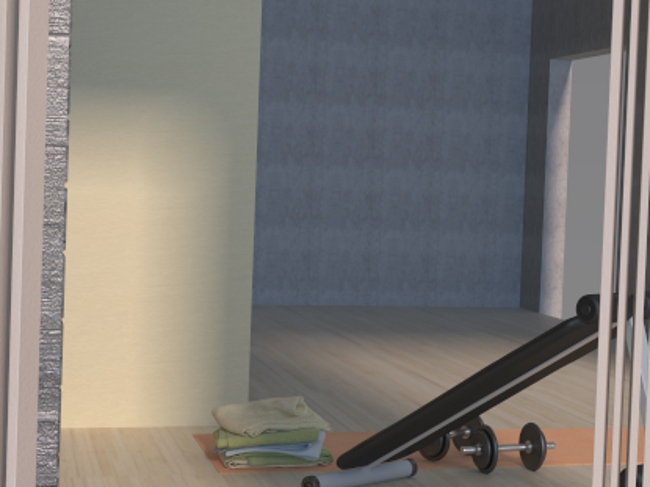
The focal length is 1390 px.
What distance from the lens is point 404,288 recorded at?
11397 mm

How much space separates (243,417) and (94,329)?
0.89 m

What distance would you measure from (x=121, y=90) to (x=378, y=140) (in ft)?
19.1

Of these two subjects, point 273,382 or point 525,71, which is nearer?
point 273,382

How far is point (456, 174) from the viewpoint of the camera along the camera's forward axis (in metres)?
11.4

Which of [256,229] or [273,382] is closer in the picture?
[273,382]

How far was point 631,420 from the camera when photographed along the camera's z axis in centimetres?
233

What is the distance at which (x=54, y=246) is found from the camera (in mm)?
2605

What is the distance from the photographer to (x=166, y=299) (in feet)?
18.7

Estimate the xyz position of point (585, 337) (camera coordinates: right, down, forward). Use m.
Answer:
(0.75, 0.27, 3.99)

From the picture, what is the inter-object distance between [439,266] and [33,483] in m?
9.40

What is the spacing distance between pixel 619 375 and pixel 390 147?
29.7 ft

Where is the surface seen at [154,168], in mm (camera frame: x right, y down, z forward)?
(-684, -303, 5654)

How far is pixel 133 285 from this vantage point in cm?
566

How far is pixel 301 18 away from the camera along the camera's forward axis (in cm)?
1108

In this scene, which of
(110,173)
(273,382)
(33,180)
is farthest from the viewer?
(273,382)

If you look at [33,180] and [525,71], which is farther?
[525,71]

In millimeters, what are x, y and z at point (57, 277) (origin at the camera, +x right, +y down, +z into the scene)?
(-493, 63, 2609)

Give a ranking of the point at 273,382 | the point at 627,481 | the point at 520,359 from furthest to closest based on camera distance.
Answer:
the point at 273,382
the point at 520,359
the point at 627,481

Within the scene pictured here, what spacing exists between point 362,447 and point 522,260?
24.0ft

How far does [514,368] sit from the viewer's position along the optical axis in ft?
13.3

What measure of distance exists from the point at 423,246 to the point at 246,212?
19.0 feet

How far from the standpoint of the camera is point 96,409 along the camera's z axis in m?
5.66
